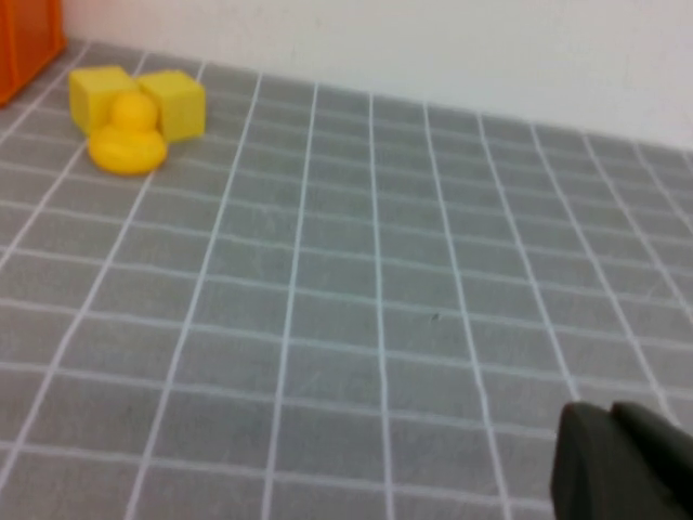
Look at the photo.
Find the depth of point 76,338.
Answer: 31.1 cm
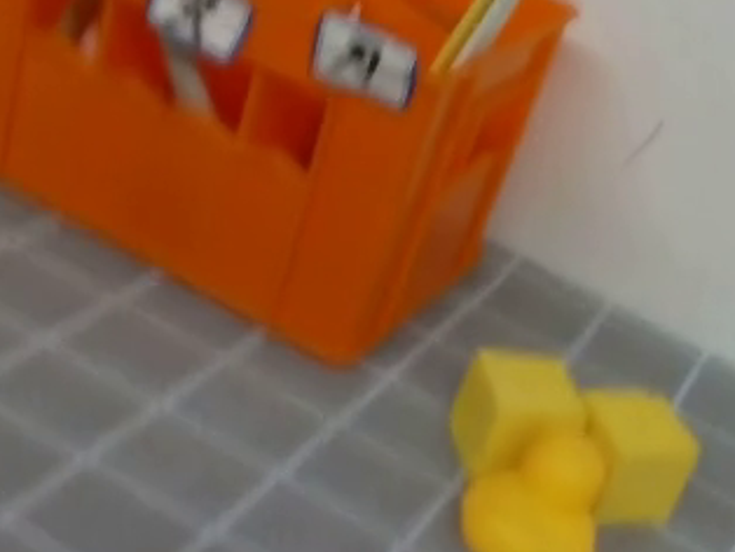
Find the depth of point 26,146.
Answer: 57.7 cm
